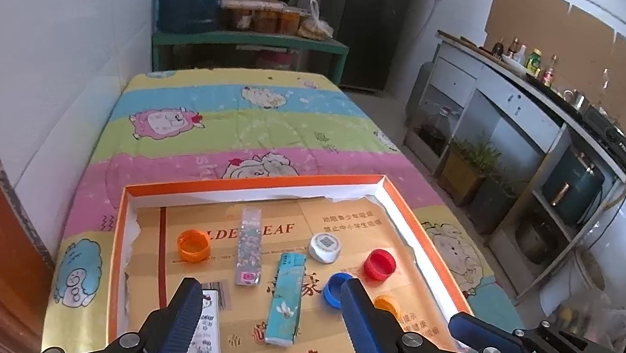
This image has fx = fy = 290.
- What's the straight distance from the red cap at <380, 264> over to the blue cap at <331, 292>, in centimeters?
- around 7 centimeters
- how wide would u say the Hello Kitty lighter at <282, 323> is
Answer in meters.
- around 0.02 meters
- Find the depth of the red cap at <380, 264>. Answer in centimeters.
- around 26 centimeters
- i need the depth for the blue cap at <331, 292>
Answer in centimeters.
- around 23 centimeters
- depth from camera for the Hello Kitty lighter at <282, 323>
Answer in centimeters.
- around 20 centimeters
